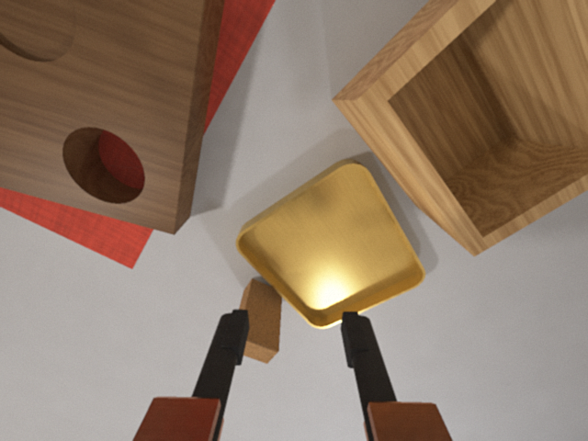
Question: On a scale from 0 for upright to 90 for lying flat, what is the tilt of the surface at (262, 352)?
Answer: 89 degrees.

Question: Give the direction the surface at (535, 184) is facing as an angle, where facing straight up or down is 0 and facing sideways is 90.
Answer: 90 degrees.

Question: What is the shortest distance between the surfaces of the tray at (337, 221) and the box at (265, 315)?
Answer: 4 mm.

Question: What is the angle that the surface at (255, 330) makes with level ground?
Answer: 90 degrees.

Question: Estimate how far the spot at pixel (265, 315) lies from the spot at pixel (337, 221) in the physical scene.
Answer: 92 mm.

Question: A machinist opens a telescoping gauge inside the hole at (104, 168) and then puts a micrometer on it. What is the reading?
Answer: 45 mm.

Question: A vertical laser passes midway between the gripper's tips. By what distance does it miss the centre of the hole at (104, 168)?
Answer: 130 mm.

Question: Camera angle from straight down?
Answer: 27 degrees.

